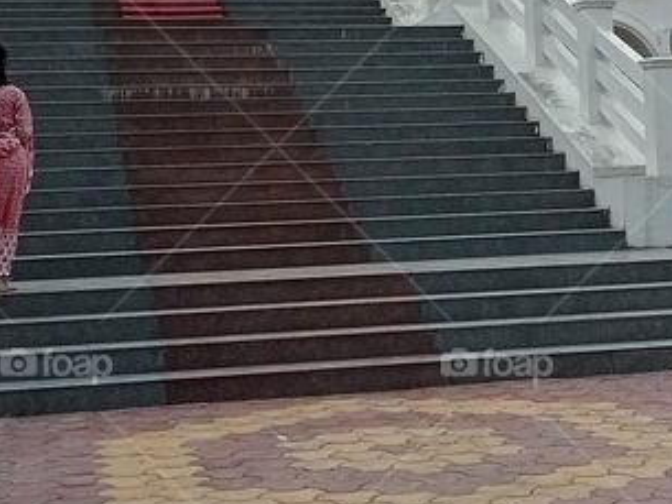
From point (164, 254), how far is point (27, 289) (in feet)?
3.71

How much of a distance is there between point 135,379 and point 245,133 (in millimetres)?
4358

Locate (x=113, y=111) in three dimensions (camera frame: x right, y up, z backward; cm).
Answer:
(-180, 115, -1299)

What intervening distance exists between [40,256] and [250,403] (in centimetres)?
247

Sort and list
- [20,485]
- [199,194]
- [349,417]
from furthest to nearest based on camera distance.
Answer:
[199,194], [349,417], [20,485]

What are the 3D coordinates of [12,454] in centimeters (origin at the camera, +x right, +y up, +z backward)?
(-145, -91, -733)

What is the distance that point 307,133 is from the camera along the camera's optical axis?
41.5ft

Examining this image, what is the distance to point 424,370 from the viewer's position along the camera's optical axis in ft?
29.1

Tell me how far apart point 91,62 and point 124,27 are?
4.07ft

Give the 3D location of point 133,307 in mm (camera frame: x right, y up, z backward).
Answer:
(-1169, -316, -9331)

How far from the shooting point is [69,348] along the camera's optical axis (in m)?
8.85

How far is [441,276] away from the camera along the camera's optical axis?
968 cm

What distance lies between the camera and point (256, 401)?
8.52 m

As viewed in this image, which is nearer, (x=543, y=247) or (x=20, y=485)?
(x=20, y=485)

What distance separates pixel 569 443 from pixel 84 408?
2815 millimetres

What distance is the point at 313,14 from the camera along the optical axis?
16158 mm

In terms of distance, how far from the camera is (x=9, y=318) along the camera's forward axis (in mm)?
9013

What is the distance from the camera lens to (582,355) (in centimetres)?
909

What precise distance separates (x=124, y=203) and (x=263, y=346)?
104 inches

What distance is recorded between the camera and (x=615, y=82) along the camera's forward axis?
11792mm

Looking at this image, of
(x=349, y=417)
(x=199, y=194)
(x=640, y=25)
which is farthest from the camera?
(x=640, y=25)

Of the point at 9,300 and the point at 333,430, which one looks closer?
the point at 333,430

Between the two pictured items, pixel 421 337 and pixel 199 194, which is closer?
pixel 421 337
